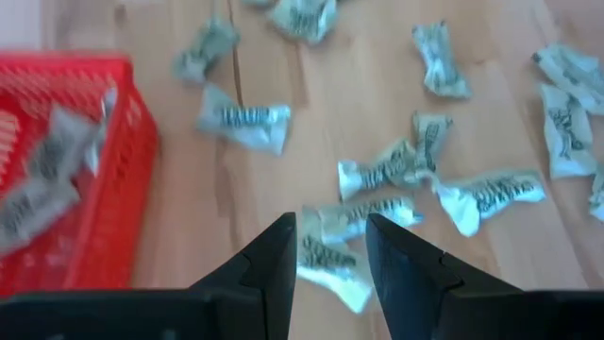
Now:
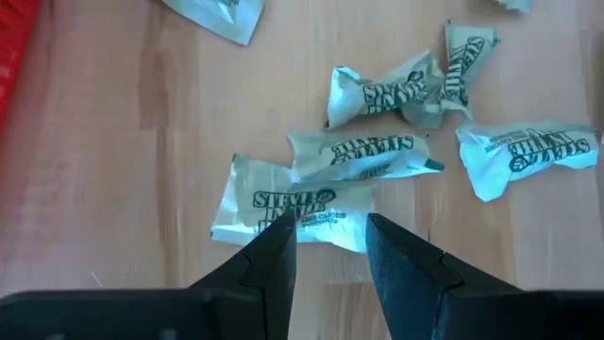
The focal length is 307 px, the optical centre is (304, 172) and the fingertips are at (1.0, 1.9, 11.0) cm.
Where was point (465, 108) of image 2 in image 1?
[433, 174]
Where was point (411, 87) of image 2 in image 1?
[393, 165]
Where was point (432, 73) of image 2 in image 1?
[408, 151]
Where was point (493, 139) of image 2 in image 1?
[461, 190]
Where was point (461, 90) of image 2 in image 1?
[428, 161]
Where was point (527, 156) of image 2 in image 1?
[487, 199]
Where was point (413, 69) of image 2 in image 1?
[394, 152]
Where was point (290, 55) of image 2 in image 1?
[309, 157]
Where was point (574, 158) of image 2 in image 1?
[524, 195]
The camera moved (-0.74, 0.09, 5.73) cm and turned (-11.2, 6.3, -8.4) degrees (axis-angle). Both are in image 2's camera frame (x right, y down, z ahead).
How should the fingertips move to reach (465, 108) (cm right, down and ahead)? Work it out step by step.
Match in image 1: (433, 174)
Lens distortion: small
With the camera's turn undone = (433, 174) rotated by (11.2, -6.3, 8.4) degrees = (399, 131)
Shift in x = 399 - 465 = -66 px
Pixels from centre = 399 - 304 = 95 px
Depth = (focal length * move right - pixels from centre * move ahead) / shift = (307 * (-0.74) - 95 * 5.73) / (-66) = (-227.18 - 544.35) / (-66) = -771.53 / (-66) = 11.7 cm
Right of the camera = (x - centre x) * depth / focal length = (465 - 304) * 11.7 / 307 = 6.1 cm
Down from the camera = (y - centre y) * depth / focal length = (108 - 172) * 11.7 / 307 = -2.4 cm
Offset = (right, down, depth) - fingertips = (6.1, -2.4, 11.7) - (1.0, 1.9, 11.0) = (5.1, -4.3, 0.7) cm
Is that point where the fingertips would close? no
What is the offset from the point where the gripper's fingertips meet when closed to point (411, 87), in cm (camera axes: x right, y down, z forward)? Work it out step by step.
Match in image 1: (393, 165)
Lens distortion: small
With the camera's turn undone = (393, 165) rotated by (11.2, -6.3, 8.4) degrees = (363, 116)
Shift in x = 363 - 411 = -48 px
Pixels from centre = 363 - 304 = 59 px
Depth = (focal length * move right - pixels from centre * move ahead) / shift = (307 * (-0.74) - 59 * 5.73) / (-48) = (-227.18 - 338.07) / (-48) = -565.25 / (-48) = 11.8 cm
Right of the camera = (x - centre x) * depth / focal length = (411 - 304) * 11.8 / 307 = 4.1 cm
Down from the camera = (y - centre y) * depth / focal length = (87 - 172) * 11.8 / 307 = -3.3 cm
Offset = (right, down, depth) - fingertips = (4.1, -3.3, 11.8) - (1.0, 1.9, 11.0) = (3.1, -5.2, 0.8) cm
Is that point where the fingertips would close? no
